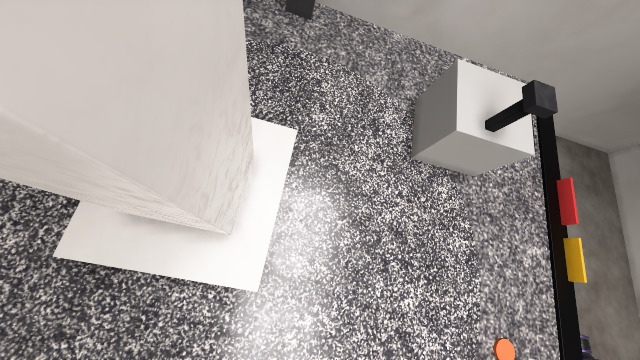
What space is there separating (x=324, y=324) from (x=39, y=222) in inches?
29.30

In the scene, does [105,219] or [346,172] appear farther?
[346,172]

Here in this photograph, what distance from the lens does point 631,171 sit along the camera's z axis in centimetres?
219.5

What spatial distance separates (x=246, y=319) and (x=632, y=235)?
318.0 cm

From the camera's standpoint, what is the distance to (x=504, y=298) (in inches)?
31.98

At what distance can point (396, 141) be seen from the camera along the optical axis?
884 mm

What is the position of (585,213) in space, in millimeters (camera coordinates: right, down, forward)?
(2262, 285, 2112)

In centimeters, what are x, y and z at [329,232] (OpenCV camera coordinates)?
(2.8, 15.7, 74.1)

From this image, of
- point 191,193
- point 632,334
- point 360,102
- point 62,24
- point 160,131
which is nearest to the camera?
point 62,24

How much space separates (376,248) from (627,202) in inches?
113.66

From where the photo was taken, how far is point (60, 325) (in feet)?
1.804

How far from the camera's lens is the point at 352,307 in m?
0.698

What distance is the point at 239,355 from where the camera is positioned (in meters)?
0.609

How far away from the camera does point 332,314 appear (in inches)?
26.84

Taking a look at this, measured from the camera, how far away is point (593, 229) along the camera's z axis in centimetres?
208.3

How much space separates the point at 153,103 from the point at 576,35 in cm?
218.9

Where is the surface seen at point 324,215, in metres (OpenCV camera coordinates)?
(0.014, 0.108, 0.752)

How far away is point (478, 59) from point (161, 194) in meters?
2.110

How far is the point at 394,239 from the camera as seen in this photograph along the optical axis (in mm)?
782

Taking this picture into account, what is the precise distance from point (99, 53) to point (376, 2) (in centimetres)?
175.2

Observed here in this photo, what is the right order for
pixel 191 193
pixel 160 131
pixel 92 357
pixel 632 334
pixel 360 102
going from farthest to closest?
pixel 632 334 → pixel 360 102 → pixel 92 357 → pixel 191 193 → pixel 160 131

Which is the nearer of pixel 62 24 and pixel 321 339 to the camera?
pixel 62 24

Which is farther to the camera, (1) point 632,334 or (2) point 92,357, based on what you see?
(1) point 632,334
